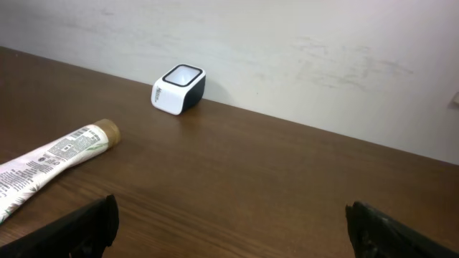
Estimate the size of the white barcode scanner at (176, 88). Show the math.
Real size ≈ 12.3 cm
Edge pixels: (154, 83), (202, 95)
Size in pixels = √((202 - 154)² + (95 - 83)²) = 49 px
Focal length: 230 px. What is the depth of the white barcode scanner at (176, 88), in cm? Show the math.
Distance from the camera = focal length × real size / size in pixels = 230 × 12.3 / 49 = 57.7 cm
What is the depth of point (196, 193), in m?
0.343
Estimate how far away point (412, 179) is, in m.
0.473
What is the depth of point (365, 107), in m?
0.564
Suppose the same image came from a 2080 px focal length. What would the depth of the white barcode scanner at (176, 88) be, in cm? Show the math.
Distance from the camera = focal length × real size / size in pixels = 2080 × 12.3 / 49 = 522.1 cm
